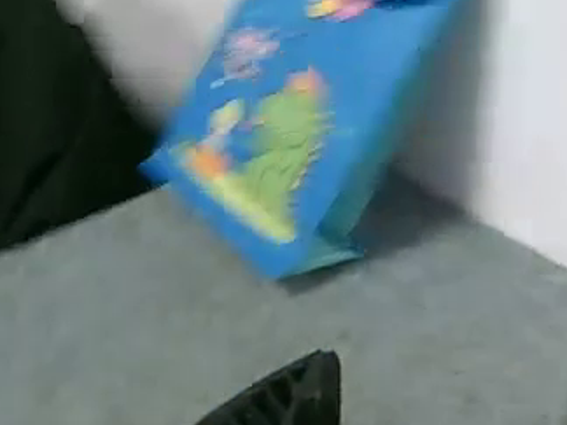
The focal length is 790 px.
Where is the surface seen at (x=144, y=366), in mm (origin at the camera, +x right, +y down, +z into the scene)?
(-83, 93, 497)

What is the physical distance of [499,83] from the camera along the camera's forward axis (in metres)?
0.54

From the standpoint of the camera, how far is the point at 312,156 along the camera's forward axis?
54.1cm

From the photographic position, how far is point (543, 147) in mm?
523

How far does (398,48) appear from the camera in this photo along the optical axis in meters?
0.51

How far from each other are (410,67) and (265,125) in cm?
12.5

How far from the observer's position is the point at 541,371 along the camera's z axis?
1.487ft

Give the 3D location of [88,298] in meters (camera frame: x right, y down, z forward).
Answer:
(-0.128, 0.057, 0.555)

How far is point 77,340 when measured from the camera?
1.711 ft

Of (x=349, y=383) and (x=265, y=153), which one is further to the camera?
(x=265, y=153)

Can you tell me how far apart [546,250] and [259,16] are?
0.913 ft

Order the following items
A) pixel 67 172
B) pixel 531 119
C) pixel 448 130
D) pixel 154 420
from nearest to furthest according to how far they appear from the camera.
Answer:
pixel 154 420 < pixel 531 119 < pixel 448 130 < pixel 67 172

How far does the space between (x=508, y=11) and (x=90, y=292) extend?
33.7 centimetres

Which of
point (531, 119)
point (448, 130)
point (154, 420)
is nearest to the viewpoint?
point (154, 420)

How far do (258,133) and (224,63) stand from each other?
0.256 ft

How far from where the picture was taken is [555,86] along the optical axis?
1.632 ft

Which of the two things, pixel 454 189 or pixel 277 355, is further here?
pixel 454 189

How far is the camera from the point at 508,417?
43.0cm

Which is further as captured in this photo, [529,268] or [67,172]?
[67,172]

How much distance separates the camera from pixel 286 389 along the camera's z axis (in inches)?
4.60

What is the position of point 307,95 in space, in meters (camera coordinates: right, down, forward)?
(0.017, -0.082, 0.557)

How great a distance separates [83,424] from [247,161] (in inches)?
8.40

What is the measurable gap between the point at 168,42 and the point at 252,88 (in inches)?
17.07
